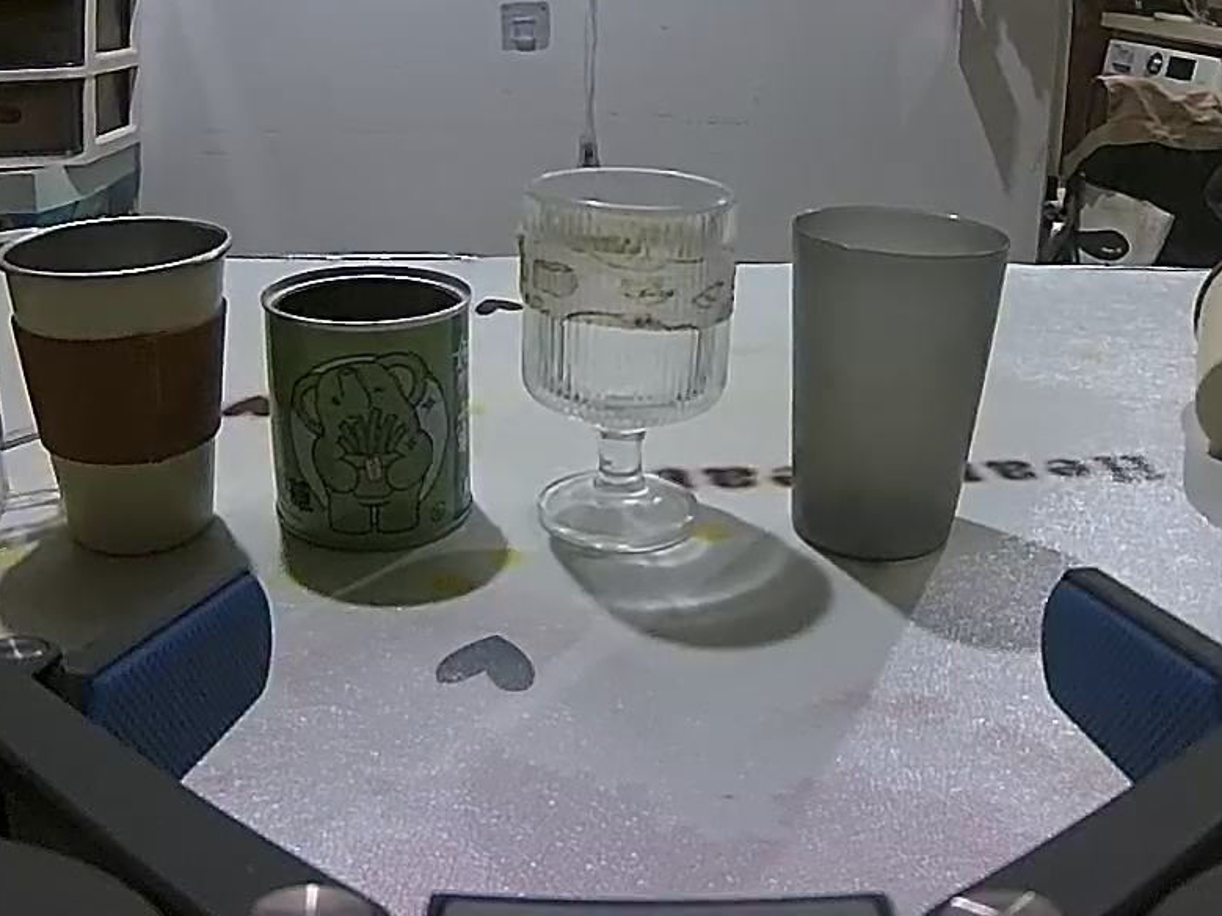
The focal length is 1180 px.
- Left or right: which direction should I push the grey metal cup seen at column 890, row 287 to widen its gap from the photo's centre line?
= right
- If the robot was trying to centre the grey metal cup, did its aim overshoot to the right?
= no
